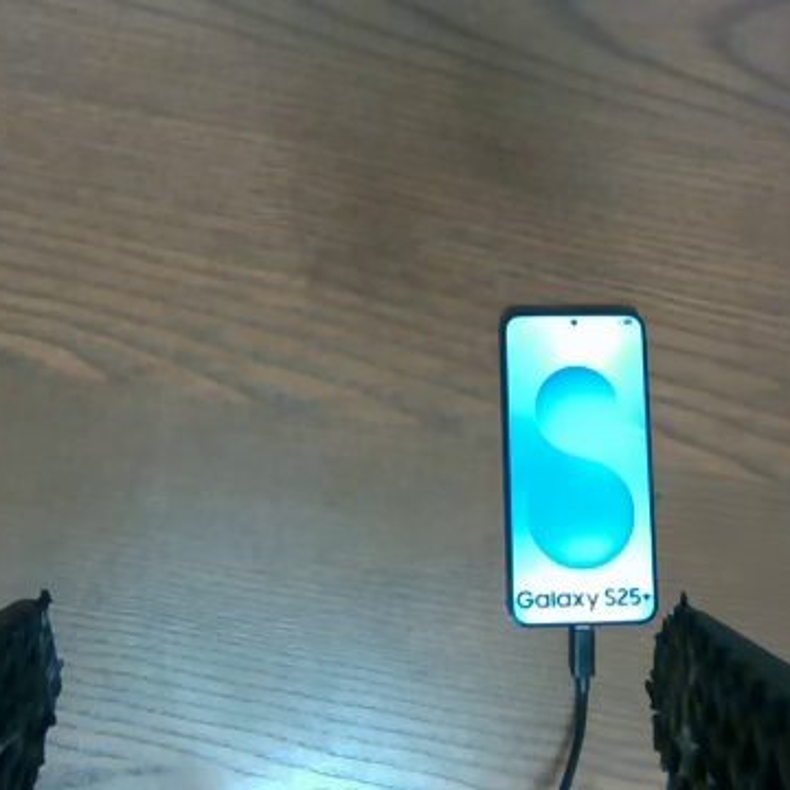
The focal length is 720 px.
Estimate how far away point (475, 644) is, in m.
0.358
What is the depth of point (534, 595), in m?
0.356
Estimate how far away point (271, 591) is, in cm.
35.3
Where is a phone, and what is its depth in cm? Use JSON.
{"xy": [573, 358], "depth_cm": 36.6}
